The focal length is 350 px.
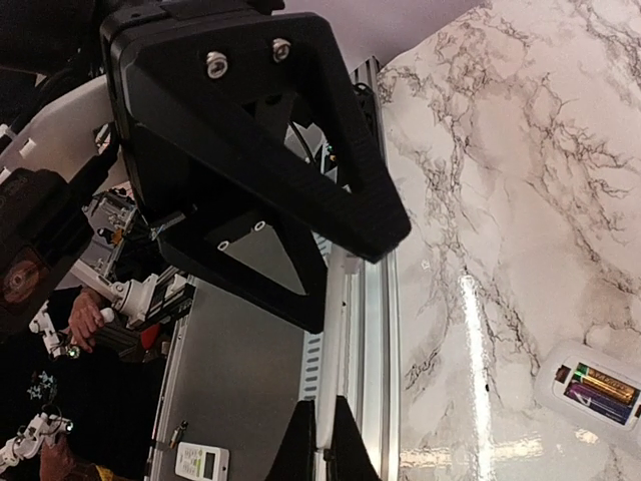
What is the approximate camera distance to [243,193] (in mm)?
150

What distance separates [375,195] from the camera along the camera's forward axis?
0.274ft

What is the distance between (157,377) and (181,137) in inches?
39.01

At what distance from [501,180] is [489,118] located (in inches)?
3.40

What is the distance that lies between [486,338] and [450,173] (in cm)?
17.4

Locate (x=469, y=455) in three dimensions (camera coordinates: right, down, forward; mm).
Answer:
(110, 152, 192)

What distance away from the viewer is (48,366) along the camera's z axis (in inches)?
27.28

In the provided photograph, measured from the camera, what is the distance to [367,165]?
86 millimetres

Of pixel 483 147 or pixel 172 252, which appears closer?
pixel 172 252

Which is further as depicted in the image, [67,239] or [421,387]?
[421,387]

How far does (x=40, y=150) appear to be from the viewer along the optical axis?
89 mm

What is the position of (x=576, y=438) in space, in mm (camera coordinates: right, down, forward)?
(163, 123, 144)

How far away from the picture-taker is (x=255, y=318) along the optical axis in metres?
0.480

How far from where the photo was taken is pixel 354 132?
0.290 feet

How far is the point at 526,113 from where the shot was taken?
0.928ft

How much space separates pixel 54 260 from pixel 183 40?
8.2 centimetres
